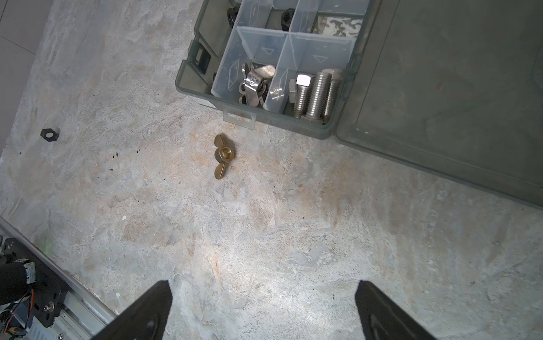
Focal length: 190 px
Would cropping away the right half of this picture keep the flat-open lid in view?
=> no
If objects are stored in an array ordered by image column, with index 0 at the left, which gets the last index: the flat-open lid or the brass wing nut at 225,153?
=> the flat-open lid
